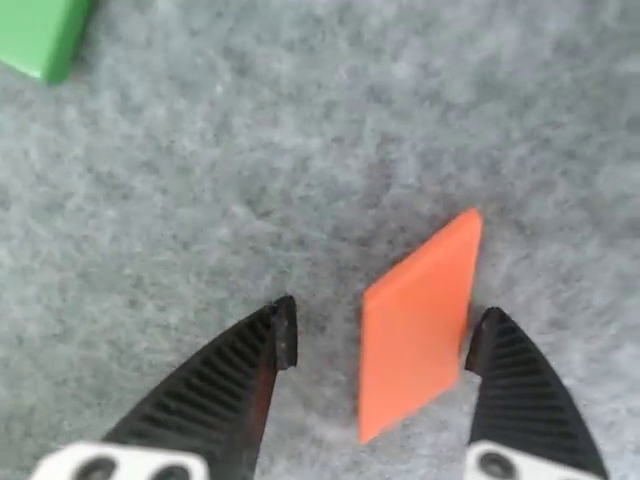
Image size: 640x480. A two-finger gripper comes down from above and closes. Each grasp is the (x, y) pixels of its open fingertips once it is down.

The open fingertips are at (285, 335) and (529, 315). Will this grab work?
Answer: Yes

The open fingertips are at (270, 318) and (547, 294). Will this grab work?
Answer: Yes

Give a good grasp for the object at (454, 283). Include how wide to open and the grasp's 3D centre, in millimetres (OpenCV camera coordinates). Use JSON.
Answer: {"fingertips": [[318, 337], [496, 329]], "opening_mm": 48, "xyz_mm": [21, 25, 120]}

